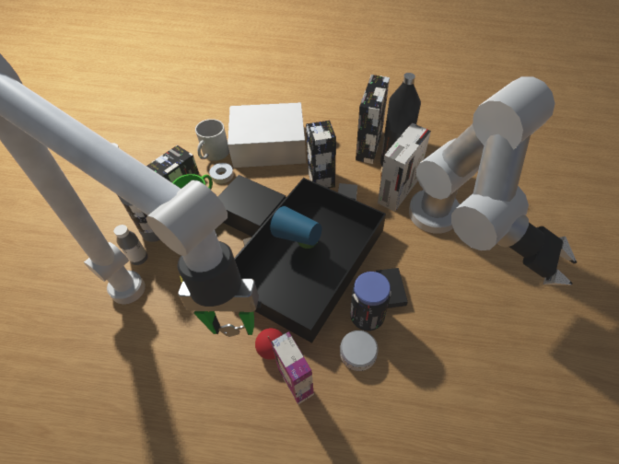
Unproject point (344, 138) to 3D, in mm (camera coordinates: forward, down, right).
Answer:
(1408, -311, 119)

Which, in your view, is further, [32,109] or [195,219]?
[32,109]

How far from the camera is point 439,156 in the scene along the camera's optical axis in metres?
1.01

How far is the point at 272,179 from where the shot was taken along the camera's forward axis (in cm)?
130.4

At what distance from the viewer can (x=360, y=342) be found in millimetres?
948

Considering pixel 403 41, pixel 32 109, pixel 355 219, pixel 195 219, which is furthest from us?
pixel 403 41

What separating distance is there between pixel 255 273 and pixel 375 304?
35.2 centimetres

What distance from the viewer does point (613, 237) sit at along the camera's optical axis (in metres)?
1.13

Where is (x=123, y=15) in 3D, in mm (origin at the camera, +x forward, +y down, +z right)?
(1914, -942, -803)

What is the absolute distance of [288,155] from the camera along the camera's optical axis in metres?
1.31

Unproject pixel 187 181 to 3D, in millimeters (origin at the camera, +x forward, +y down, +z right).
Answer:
(1209, -139, -337)

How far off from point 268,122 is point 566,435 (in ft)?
3.64

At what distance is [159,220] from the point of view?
46.5cm

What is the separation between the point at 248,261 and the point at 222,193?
0.20m

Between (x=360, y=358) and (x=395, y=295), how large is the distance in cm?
18.9

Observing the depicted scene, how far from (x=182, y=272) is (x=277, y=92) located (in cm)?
116.8

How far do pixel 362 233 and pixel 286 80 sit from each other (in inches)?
29.91

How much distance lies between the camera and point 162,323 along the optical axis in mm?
1035

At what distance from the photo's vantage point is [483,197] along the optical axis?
839 mm

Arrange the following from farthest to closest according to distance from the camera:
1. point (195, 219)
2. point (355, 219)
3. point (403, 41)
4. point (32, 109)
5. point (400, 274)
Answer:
point (403, 41), point (355, 219), point (400, 274), point (32, 109), point (195, 219)

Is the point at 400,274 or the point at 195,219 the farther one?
the point at 400,274

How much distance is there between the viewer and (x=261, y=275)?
1.10m
